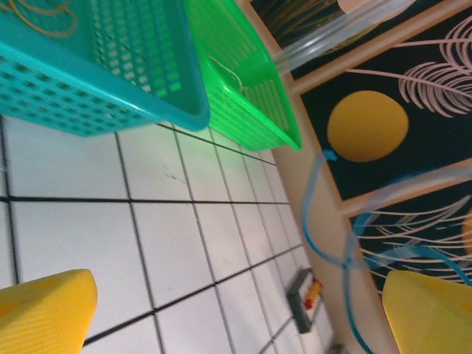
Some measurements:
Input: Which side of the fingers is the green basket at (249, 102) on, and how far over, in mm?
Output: I need to move sideways to line up with the green basket at (249, 102), and the move is 16 millimetres to the right.
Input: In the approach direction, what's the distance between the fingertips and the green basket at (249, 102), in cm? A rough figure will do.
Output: The axial distance from the jaws to the green basket at (249, 102) is 31 centimetres.
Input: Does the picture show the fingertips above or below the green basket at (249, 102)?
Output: In the picture, the fingertips are below the green basket at (249, 102).
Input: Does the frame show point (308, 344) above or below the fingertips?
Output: Point (308, 344) appears below the fingertips in the frame.
